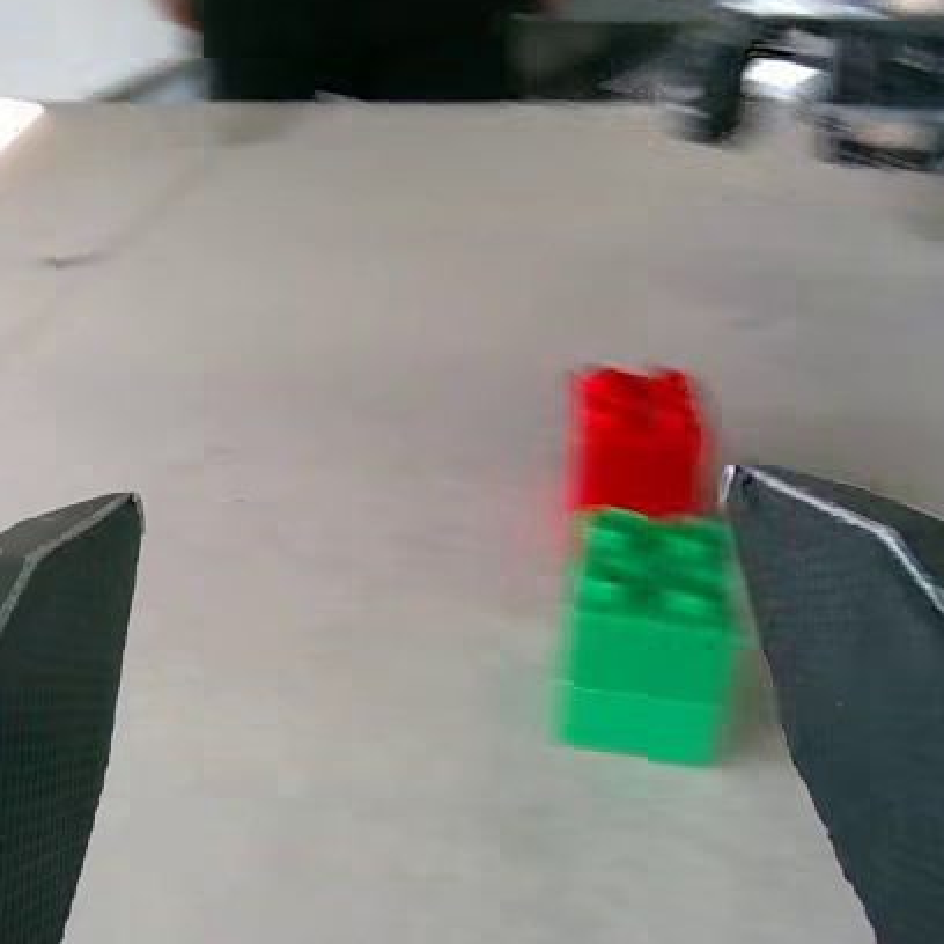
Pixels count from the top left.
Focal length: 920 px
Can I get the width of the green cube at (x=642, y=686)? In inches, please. 1.2 inches
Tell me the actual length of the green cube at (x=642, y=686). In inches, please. 1.9 inches
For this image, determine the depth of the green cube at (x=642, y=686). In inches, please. 7.0 inches
